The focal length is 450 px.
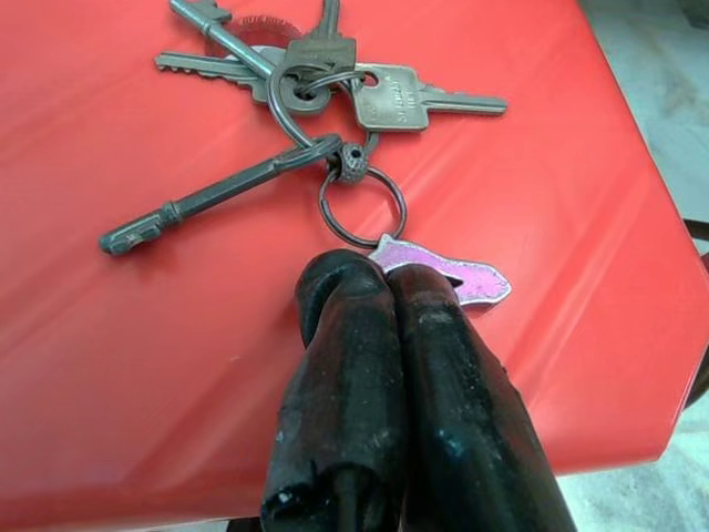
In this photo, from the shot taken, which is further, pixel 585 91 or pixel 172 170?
pixel 585 91

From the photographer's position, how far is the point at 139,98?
4.70 inches

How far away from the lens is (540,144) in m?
0.147

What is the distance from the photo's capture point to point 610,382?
116 millimetres

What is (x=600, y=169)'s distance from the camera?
0.487ft

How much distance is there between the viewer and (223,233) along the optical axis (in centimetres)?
10.7

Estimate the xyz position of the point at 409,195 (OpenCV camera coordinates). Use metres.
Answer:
(0.016, -0.019, 0.126)

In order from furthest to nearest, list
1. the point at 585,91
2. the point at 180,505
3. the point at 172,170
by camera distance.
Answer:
the point at 585,91 > the point at 172,170 > the point at 180,505

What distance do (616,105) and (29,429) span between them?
0.202 metres

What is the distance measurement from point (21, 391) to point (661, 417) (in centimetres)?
15.0

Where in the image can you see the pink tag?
[455,278]

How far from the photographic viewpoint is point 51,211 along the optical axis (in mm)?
101

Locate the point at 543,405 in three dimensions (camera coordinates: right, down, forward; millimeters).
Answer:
(47, 35, 109)

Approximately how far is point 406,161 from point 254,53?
0.053 metres

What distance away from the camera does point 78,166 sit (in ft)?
0.351

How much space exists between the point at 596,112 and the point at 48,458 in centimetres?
19.0

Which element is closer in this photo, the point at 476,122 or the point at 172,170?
the point at 172,170

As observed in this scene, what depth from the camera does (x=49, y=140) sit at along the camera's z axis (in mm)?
109
